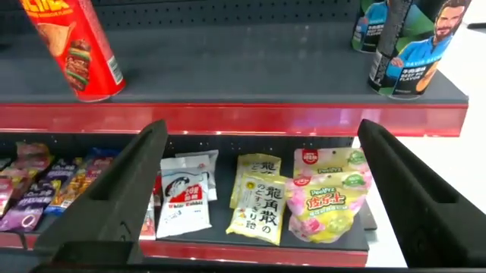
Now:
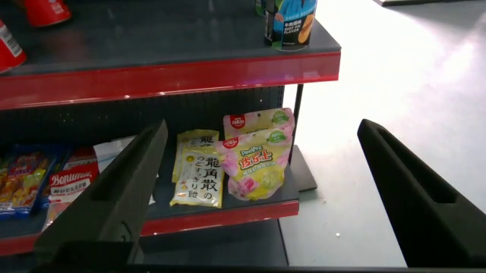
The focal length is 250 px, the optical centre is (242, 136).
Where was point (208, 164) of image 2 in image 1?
[268, 194]
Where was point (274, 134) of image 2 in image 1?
[352, 178]
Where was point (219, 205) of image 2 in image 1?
[277, 242]
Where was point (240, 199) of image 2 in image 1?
[300, 239]
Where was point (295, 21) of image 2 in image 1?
[418, 68]
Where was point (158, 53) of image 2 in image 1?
[250, 89]
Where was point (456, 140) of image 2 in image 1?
out of view
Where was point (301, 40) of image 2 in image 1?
[418, 88]
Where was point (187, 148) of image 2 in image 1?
[248, 173]
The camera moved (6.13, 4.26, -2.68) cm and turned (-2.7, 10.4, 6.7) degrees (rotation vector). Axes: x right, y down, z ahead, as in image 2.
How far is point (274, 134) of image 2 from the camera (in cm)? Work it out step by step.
Same point in image 1: (352, 178)
Lens distortion: small
Corrected for the turn = (352, 178) rotated by (2.7, -10.4, -6.7) degrees = (304, 154)
Disparity in x = 304 - 274 = 30 px
Pixels from centre = 304 - 242 = 62 px
Depth = (focal length · move right - pixels from centre · move ahead) / disparity = (250 · 6.13 - 62 · (-2.68)) / 30 = (1532.5 - (-166.16)) / 30 = 1698.66 / 30 = 56.6 cm
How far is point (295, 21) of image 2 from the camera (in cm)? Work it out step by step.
Same point in image 1: (418, 68)
Lens distortion: small
Corrected for the turn = (418, 68) rotated by (2.7, -10.4, -6.7) degrees = (351, 47)
Disparity in x = 351 - 295 = 56 px
Pixels from centre = 351 - 242 = 109 px
Depth = (focal length · move right - pixels from centre · move ahead) / disparity = (250 · 6.13 - 109 · (-2.68)) / 56 = (1532.5 - (-292.12)) / 56 = 1824.62 / 56 = 32.6 cm
